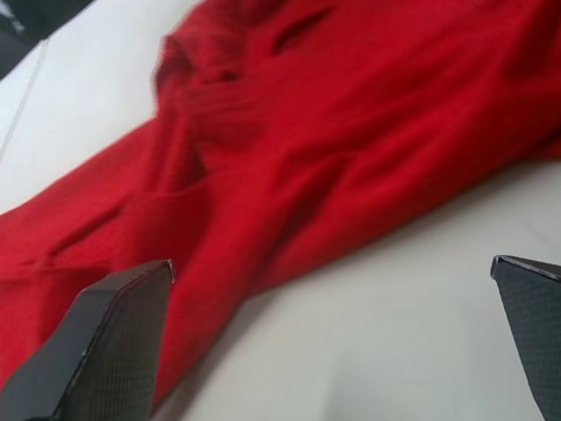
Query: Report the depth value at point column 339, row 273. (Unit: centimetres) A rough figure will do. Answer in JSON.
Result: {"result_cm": 16}
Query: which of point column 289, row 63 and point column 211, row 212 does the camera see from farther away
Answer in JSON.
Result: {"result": "point column 289, row 63"}
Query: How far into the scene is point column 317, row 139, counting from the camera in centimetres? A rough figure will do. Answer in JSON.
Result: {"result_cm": 18}
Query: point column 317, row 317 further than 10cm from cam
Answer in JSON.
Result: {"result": true}
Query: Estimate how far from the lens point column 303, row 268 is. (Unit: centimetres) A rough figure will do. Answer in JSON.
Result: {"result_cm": 17}
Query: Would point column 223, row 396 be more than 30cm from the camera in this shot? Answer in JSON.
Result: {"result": false}
